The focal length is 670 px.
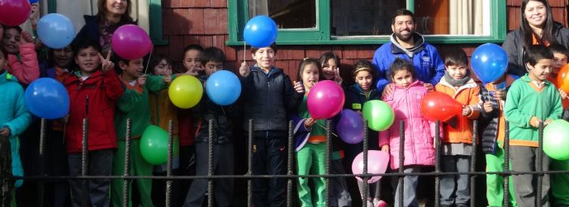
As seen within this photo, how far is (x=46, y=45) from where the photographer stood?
4910 millimetres

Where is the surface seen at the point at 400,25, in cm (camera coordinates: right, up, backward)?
(97, 65, -561)

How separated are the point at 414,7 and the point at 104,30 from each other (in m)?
2.84

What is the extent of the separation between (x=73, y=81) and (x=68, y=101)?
1.08ft

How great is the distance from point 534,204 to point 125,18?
11.3 ft

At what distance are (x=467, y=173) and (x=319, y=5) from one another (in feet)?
9.74

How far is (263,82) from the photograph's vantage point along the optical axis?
5.06m

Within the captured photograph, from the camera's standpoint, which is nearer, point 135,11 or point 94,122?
point 94,122

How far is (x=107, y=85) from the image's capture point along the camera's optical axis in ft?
15.3

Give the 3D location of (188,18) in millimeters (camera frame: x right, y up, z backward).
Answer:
(-813, 722, -5689)

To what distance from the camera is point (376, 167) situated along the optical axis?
4.97 metres

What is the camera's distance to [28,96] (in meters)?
4.24

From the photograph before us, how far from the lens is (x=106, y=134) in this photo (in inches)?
185

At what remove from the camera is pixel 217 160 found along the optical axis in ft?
16.6

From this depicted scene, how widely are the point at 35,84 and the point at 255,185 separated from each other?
5.92 ft

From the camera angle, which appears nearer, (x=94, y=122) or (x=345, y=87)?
(x=94, y=122)

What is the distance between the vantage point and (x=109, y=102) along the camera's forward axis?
477 centimetres

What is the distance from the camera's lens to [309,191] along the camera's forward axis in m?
5.14

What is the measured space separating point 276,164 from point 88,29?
69.7 inches

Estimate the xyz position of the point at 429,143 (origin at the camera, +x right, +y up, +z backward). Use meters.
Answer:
(1.11, -0.31, -5.20)
